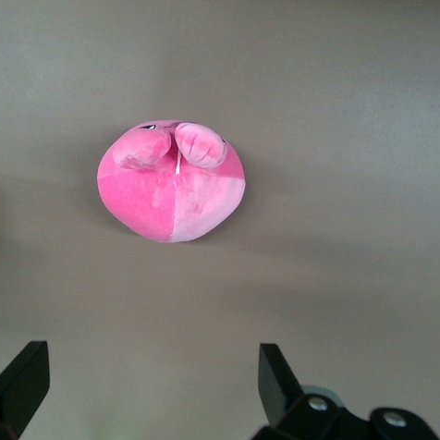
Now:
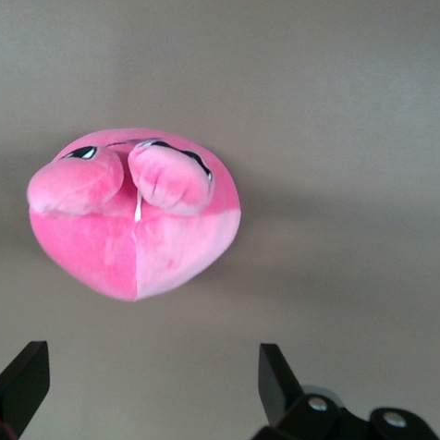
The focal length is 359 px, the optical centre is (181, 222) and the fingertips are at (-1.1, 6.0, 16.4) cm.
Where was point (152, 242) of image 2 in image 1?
[186, 189]
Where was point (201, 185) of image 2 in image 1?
[220, 145]
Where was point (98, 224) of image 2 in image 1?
[151, 177]
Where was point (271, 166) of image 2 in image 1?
[268, 154]
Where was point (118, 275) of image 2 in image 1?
[162, 213]
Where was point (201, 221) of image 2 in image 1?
[217, 180]
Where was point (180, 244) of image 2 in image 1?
[203, 194]
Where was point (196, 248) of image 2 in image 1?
[214, 199]
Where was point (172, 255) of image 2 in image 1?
[198, 201]
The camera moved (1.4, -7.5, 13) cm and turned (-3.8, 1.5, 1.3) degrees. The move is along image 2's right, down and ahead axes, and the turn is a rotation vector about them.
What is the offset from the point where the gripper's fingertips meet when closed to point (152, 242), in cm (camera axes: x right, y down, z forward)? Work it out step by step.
In image 1: (186, 189)
Lens distortion: small
Without the rotation = (186, 189) rotated by (3.8, -1.5, -1.3) degrees = (176, 165)
Disparity in y = 165 - 242 = -77 px
Pixels from centre = 165 - 222 = -57 px
Depth = (focal length * move down - pixels from centre * move ahead) / disparity = (359 * (-7.5) - (-57) * 13) / (-77) = (-2692.5 - (-741)) / (-77) = -1951.5 / (-77) = 25.3 cm
Right of the camera = (x - centre x) * depth / focal length = (152 - 181) * 25.3 / 359 = -2.0 cm
Down from the camera = (y - centre y) * depth / focal length = (242 - 222) * 25.3 / 359 = 1.4 cm
From the fingertips = (right, down, depth) - fingertips = (-2.0, 1.4, 25.3) - (-1.1, 6.0, 16.4) = (-0.9, -4.6, 8.9) cm
Would the fingertips close on that exact spot? no
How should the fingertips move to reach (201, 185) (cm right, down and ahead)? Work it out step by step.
In image 1: (220, 145)
Lens distortion: small
Without the rotation = (220, 145) rotated by (3.8, -1.5, -1.3) degrees = (209, 119)
Disparity in y = 119 - 185 = -66 px
Pixels from centre = 119 - 222 = -103 px
Depth = (focal length * move down - pixels from centre * move ahead) / disparity = (359 * (-7.5) - (-103) * 13) / (-66) = (-2692.5 - (-1339)) / (-66) = -1353.5 / (-66) = 20.5 cm
Right of the camera = (x - centre x) * depth / focal length = (201 - 181) * 20.5 / 359 = 1.1 cm
Down from the camera = (y - centre y) * depth / focal length = (185 - 222) * 20.5 / 359 = -2.1 cm
From the fingertips = (right, down, depth) - fingertips = (1.1, -2.1, 20.5) - (-1.1, 6.0, 16.4) = (2.2, -8.1, 4.1) cm
Would the fingertips close on that exact spot? no
